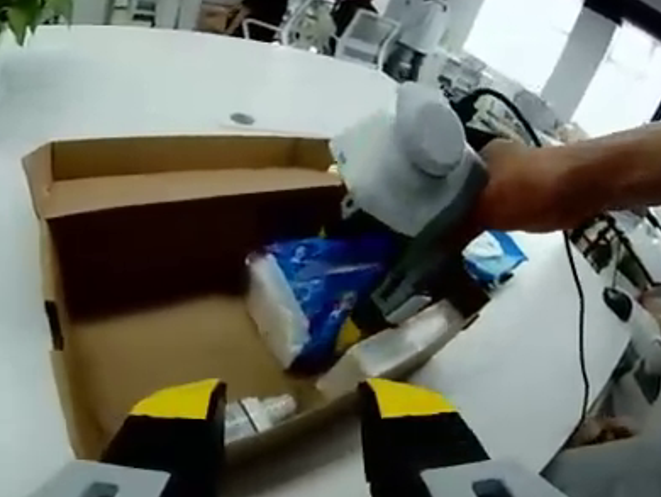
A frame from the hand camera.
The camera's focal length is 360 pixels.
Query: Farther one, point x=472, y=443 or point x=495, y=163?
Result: Point x=495, y=163
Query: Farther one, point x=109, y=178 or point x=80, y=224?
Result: Point x=109, y=178
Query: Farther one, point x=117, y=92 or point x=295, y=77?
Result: Point x=295, y=77
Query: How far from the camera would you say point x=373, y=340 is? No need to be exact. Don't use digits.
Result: Nine inches
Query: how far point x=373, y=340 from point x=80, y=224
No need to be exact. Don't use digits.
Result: Eight inches
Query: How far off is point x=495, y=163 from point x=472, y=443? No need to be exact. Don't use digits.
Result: Seven inches
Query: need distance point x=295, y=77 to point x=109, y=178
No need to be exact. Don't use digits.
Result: Twenty-four inches
